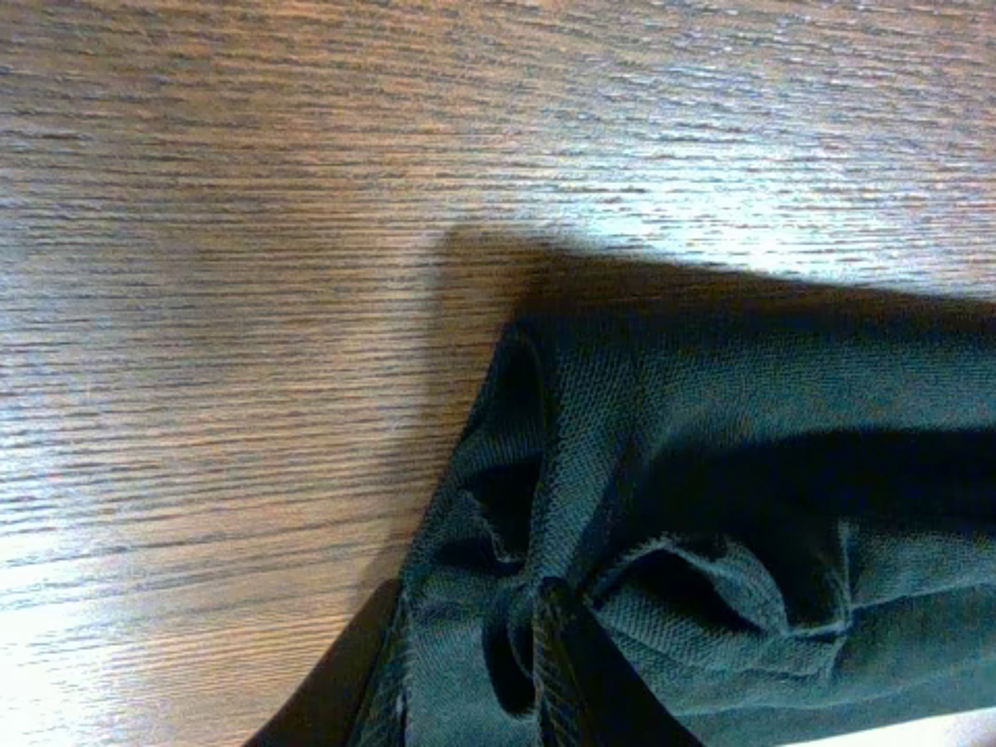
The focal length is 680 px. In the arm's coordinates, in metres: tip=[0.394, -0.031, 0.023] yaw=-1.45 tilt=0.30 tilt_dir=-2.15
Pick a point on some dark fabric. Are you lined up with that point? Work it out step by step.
Dark fabric: pixel (820, 496)
Going straight down, the gripper lands at: (438, 475)
Offset right in the image: about 0.073 m
Offset up in the image: about -0.012 m
Image right, in the arm's axes = (cos(yaw), sin(yaw)) = (cos(-1.45), sin(-1.45)) = (0.121, -0.993)
Image up, in the arm's axes = (-sin(yaw), cos(yaw)) = (0.993, 0.121)
Move = offset right * image right + offset up * image up = 0.073 * (0.121, -0.993) + (-0.012) * (0.993, 0.121) = (-0.003, -0.074) m
New position = tip + move = (0.394, -0.031) + (-0.003, -0.074) = (0.391, -0.105) m
Length of the move = sqrt((-0.003)^2 + (-0.074)^2) = 0.074 m
Lined up (within 0.02 m)? 0.074 >= 0.02, so no
